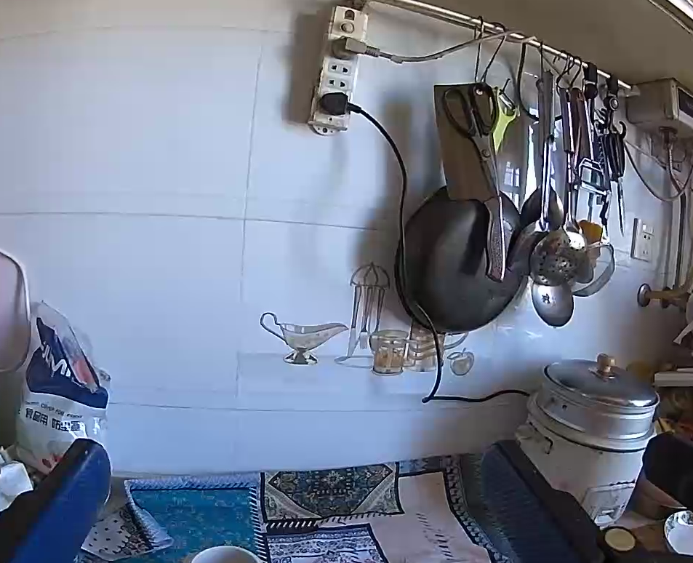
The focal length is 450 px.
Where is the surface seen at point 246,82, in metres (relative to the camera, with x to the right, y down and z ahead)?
(-0.139, -0.294, 0.597)

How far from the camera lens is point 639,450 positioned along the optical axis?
1.878ft

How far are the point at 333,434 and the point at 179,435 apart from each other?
254mm

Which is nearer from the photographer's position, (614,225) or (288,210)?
(288,210)

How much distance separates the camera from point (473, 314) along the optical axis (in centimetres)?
67.7

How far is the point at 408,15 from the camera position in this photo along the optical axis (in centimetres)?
63.5

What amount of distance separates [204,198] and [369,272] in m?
0.27

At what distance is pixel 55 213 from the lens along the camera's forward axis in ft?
1.80

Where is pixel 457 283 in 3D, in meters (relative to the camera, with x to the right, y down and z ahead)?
(0.163, 0.001, 0.647)

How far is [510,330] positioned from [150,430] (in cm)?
64.7

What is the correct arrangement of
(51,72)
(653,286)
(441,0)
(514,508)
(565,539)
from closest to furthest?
1. (565,539)
2. (514,508)
3. (51,72)
4. (441,0)
5. (653,286)

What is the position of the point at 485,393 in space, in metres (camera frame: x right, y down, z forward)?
(0.261, 0.201, 0.784)

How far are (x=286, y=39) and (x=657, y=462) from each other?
26.42 inches

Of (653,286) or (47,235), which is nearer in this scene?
(47,235)

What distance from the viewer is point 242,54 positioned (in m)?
0.59

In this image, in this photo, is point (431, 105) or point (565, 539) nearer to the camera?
point (565, 539)

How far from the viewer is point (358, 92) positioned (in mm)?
638

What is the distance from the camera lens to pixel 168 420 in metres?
0.64

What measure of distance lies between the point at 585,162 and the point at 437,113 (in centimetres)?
27.6

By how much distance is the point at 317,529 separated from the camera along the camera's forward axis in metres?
0.63

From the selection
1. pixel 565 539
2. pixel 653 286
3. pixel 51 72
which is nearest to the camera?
pixel 565 539

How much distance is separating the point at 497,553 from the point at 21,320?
0.84 metres

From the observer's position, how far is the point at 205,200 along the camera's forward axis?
608 mm
